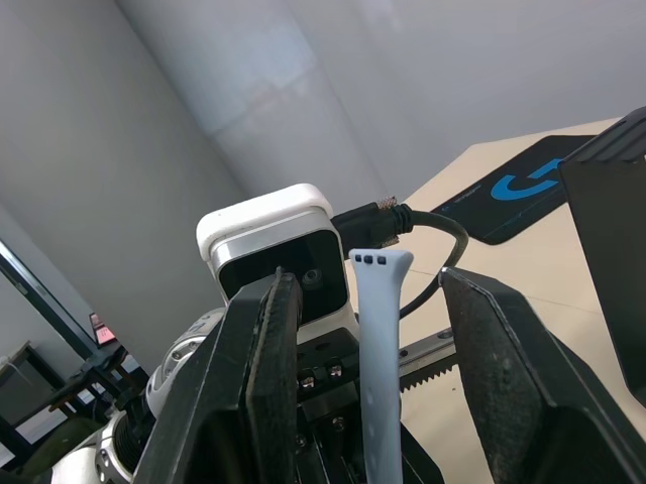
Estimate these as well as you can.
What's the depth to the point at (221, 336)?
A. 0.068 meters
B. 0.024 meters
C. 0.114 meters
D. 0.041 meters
A. 0.068 meters
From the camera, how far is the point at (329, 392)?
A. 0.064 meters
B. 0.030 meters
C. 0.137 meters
C. 0.137 meters
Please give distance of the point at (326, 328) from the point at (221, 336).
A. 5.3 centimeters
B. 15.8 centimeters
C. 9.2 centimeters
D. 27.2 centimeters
C. 9.2 centimeters
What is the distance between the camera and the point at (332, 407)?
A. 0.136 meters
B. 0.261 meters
A. 0.136 meters
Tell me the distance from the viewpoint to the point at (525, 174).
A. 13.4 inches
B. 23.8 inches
B. 23.8 inches
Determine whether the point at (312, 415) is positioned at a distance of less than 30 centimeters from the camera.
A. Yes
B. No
A. Yes
